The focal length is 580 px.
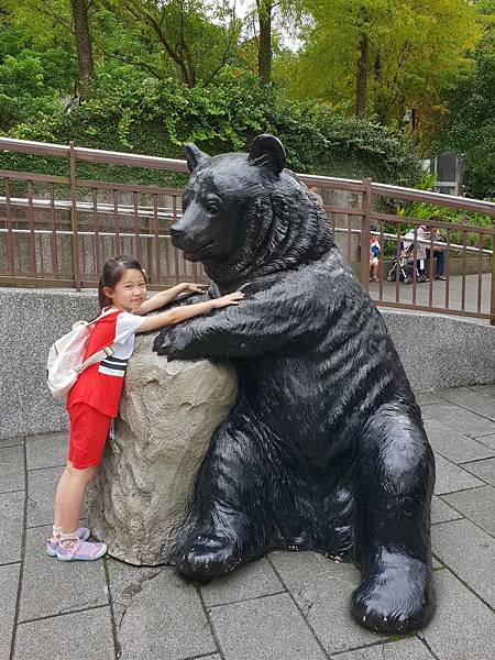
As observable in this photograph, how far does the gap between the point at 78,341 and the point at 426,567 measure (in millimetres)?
1809

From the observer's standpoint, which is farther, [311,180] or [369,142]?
[369,142]

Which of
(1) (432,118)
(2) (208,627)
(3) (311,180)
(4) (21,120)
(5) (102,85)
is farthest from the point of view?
(1) (432,118)

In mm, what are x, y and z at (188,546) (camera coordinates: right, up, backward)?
(-262, -962, -2576)

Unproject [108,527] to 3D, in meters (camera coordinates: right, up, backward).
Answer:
(-0.68, -0.97, -2.85)

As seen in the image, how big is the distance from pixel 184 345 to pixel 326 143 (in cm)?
1038

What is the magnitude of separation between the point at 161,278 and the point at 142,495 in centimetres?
309

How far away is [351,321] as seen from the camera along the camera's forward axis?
266 cm

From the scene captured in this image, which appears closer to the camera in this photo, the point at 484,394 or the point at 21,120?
the point at 484,394

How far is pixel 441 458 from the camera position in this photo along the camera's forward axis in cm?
416

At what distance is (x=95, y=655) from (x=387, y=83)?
1839cm

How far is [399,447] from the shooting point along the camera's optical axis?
246cm

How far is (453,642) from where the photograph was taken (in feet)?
7.20

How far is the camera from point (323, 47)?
15117mm

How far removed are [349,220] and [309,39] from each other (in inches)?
444

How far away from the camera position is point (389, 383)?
273 cm

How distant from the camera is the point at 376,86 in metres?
17.8

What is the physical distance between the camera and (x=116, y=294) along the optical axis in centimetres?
278

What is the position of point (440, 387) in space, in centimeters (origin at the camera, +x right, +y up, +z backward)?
(197, -59, -591)

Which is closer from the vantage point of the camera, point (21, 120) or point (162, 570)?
point (162, 570)

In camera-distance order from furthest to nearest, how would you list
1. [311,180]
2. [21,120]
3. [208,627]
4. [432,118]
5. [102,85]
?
[432,118]
[21,120]
[102,85]
[311,180]
[208,627]

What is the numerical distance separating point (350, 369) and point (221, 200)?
3.10 feet

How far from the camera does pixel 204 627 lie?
230 centimetres
